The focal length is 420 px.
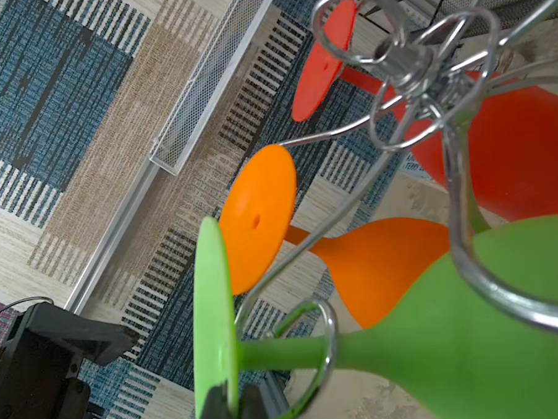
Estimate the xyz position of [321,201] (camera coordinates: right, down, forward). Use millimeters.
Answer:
(78, -18, 841)

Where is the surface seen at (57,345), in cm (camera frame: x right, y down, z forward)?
(-16.5, 9.3, 30.1)

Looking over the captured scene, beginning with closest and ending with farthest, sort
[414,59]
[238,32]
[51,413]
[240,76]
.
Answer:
[414,59] → [51,413] → [238,32] → [240,76]

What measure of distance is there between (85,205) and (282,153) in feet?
2.012

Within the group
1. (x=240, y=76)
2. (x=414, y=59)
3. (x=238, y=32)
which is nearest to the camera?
(x=414, y=59)

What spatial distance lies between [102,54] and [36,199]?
0.873ft

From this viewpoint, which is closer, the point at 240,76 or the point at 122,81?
the point at 122,81

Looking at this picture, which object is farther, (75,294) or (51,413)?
(75,294)

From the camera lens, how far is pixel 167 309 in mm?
800

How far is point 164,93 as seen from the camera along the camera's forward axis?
2.377ft

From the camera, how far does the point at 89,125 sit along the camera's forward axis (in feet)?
2.281

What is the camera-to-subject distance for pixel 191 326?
2.677ft

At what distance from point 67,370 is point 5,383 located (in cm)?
5.0

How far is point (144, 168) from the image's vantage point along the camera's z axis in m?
0.711

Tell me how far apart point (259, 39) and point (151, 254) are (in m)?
0.424

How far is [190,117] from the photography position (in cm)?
70.5

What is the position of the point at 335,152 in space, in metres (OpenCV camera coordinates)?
(0.107, -0.107, 0.831)

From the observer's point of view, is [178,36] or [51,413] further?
[178,36]

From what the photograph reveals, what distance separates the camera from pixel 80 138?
0.695m

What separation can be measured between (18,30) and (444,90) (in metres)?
0.731

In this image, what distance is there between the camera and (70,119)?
26.95 inches

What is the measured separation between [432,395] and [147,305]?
0.749 metres

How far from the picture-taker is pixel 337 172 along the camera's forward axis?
2.755ft
